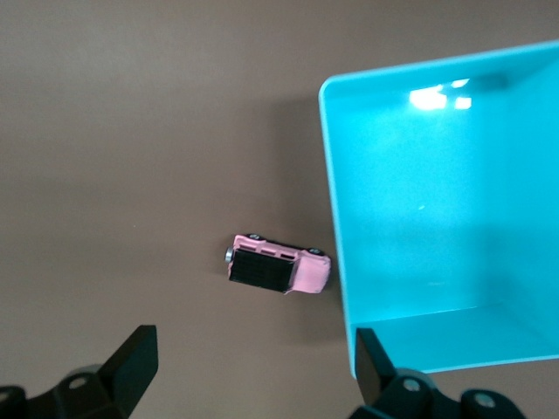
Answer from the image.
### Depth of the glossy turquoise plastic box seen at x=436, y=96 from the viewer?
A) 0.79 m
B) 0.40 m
B

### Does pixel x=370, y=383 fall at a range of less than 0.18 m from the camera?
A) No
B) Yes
B

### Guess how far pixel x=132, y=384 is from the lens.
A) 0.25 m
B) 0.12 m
B

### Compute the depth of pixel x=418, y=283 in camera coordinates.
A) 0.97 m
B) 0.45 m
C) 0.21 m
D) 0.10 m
B

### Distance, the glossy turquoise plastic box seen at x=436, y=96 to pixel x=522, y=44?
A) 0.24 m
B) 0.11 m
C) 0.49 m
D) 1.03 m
B

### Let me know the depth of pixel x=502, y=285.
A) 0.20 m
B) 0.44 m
B

